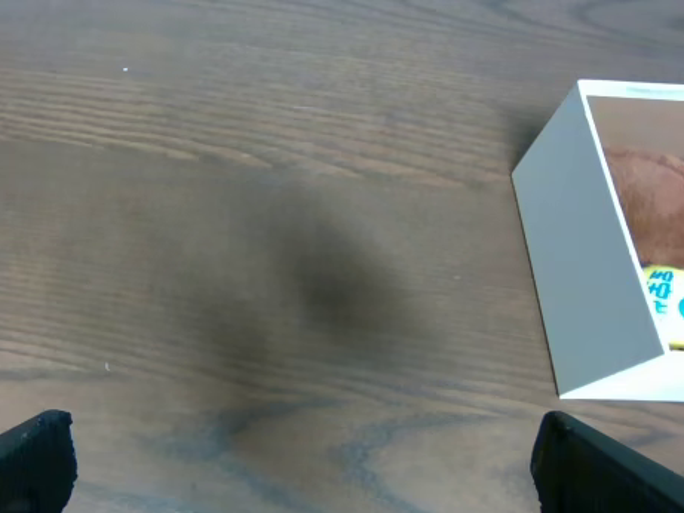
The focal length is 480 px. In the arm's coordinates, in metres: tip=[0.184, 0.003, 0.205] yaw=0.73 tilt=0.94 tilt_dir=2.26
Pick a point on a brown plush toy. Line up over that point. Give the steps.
Brown plush toy: pixel (671, 212)
Spot straight below the gripper: (275, 490)
Gap right in the picture ≈ 0.236 m
Gap up in the picture ≈ 0.151 m
Picture right, in the arm's axes = (cos(yaw), sin(yaw)) = (cos(0.73), sin(0.73)) = (0.745, 0.667)
Picture up, in the arm's axes = (-sin(yaw), cos(yaw)) = (-0.667, 0.745)
Move = gap right * picture right + gap up * picture up = 0.236 * (0.745, 0.667) + 0.151 * (-0.667, 0.745) = (0.075, 0.270) m
Target = tip + move = (0.184, 0.003) + (0.075, 0.270) = (0.259, 0.273) m
Distance to move = sqrt(0.075^2 + 0.270^2) = 0.280 m
Lined up before moving (within 0.02 m)? 0.280 >= 0.02, so no
